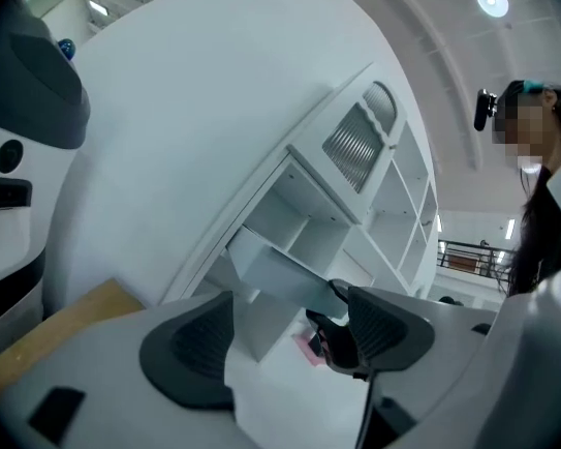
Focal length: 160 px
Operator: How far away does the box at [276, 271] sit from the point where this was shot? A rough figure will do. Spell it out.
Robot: twenty-two centimetres
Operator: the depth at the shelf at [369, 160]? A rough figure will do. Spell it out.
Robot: forty-three centimetres
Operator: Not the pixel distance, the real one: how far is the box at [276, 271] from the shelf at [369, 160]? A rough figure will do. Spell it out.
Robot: forty-five centimetres
